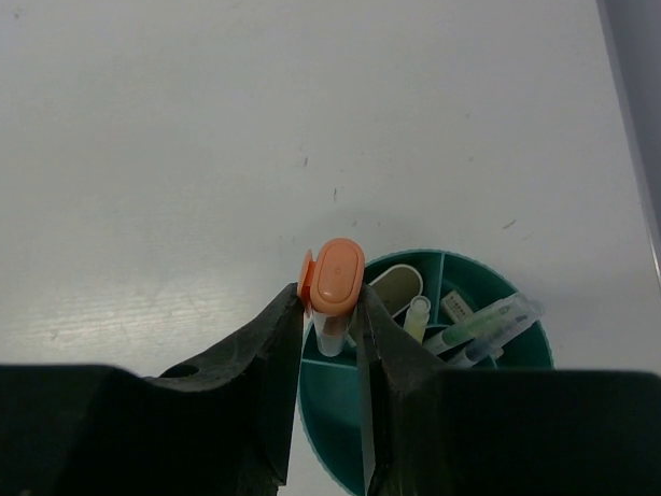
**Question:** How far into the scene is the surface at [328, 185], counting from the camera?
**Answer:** 348 mm

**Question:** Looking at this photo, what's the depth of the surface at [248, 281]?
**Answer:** 333 mm

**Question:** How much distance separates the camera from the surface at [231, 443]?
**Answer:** 64 mm

